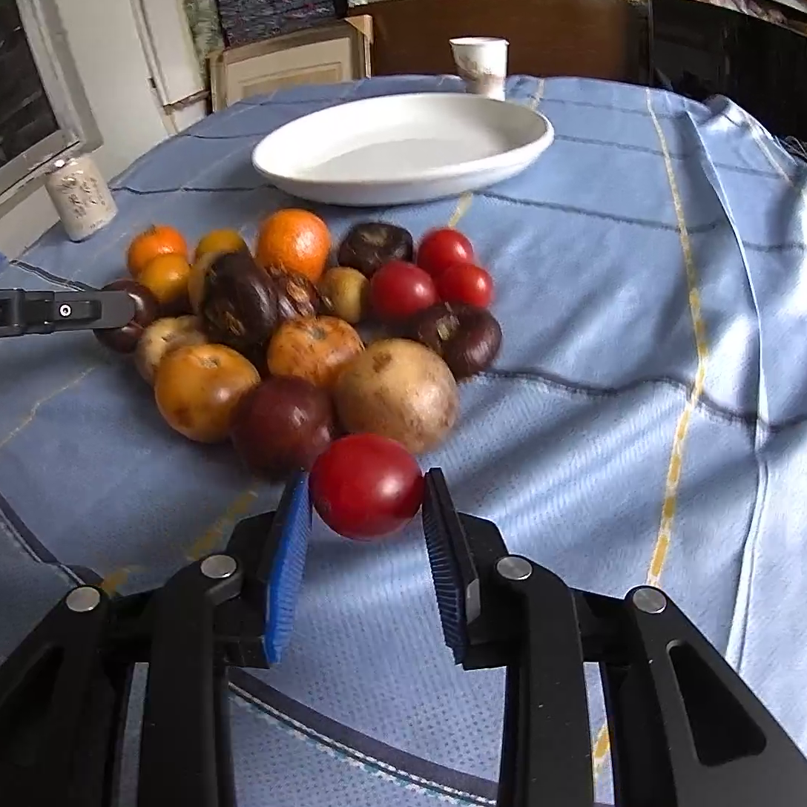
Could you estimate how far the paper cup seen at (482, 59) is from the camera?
18.3 in
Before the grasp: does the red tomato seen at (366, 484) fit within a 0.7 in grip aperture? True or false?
false
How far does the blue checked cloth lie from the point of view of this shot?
6.1 in
